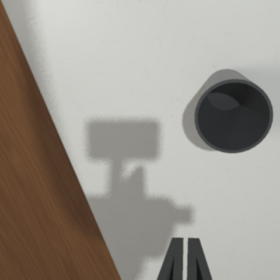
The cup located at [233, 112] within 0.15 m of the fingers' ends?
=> no
